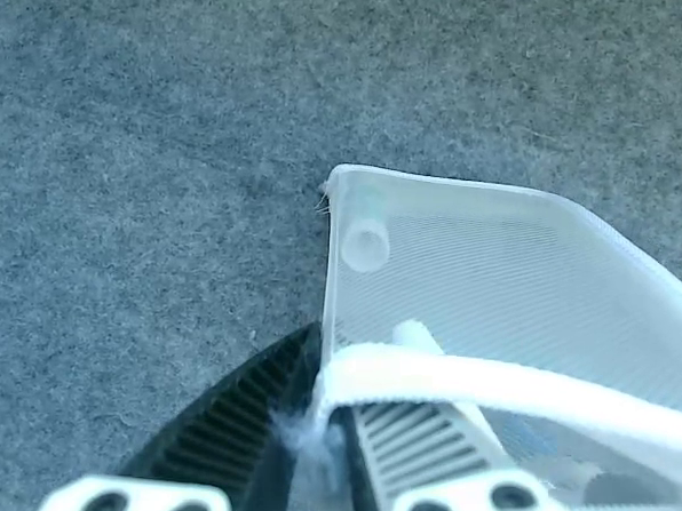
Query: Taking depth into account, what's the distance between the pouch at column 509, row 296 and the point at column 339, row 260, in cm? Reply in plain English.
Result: The estimated distance from the point at column 339, row 260 to the pouch at column 509, row 296 is 8.5 cm.
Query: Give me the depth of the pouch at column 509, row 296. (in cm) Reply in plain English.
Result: The pouch at column 509, row 296 is at a depth of 25.3 cm.
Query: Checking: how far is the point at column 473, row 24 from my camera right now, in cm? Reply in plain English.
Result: The z-distance from the camera to the point at column 473, row 24 is 27.5 cm.
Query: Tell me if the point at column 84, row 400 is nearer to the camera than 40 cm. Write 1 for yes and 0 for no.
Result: 1
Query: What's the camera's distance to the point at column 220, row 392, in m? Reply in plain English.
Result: From where the picture was taken, the point at column 220, row 392 is about 0.101 m away.
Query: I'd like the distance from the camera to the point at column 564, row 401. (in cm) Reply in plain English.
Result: The distance from the camera to the point at column 564, row 401 is 10.7 cm.
